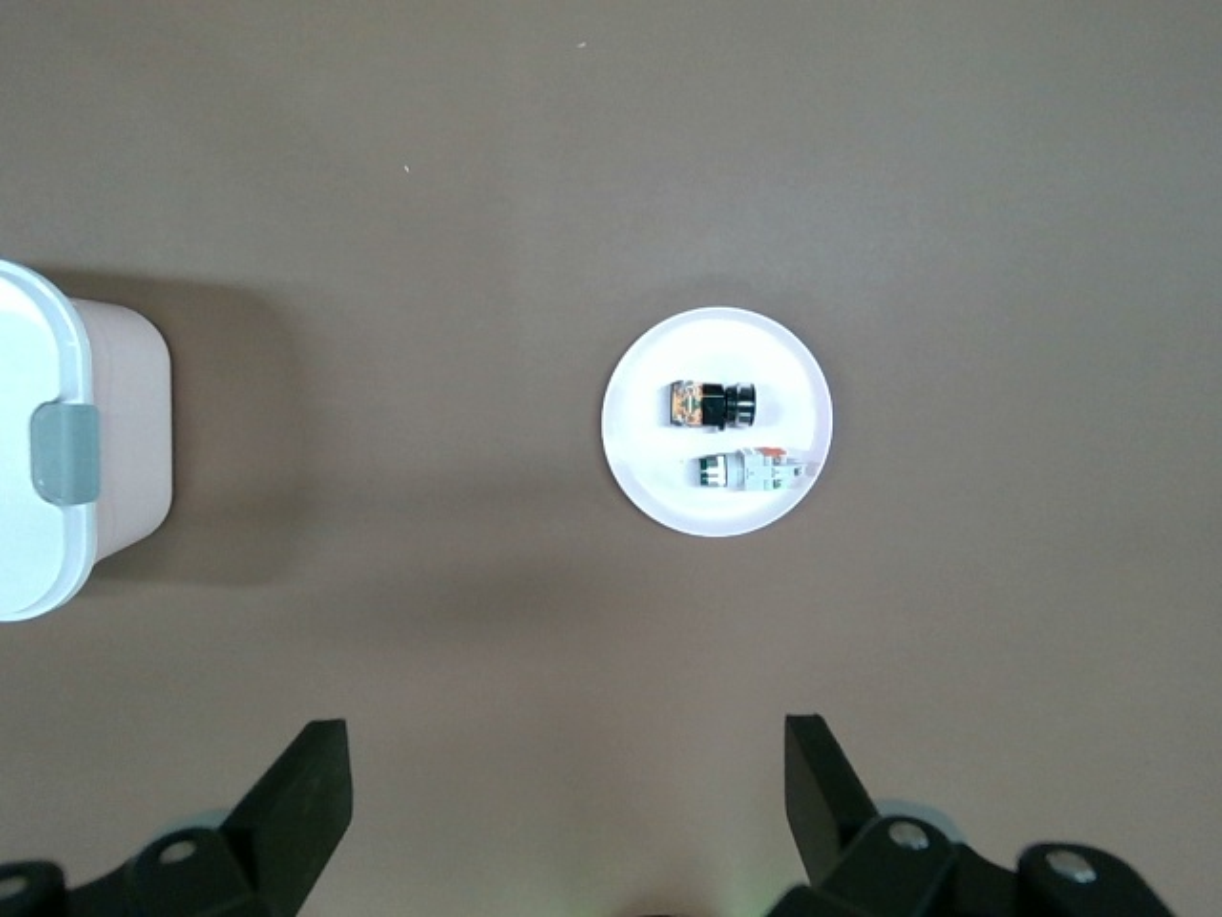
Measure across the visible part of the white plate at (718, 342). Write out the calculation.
True span ≈ 18.6 cm
Opposite edges: (602, 422), (831, 422)
Span in pixels = 831 - 602 = 229 px
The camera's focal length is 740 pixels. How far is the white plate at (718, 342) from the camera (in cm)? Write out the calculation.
Distance = focal length × true span / span in pixels = 740 × 18.6 / 229 = 60.1 cm
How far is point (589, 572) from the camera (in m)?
0.631
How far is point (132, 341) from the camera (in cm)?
54.9
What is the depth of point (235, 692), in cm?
65.3
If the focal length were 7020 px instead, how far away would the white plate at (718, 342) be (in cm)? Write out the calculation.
Distance = focal length × true span / span in pixels = 7020 × 18.6 / 229 = 570.2 cm
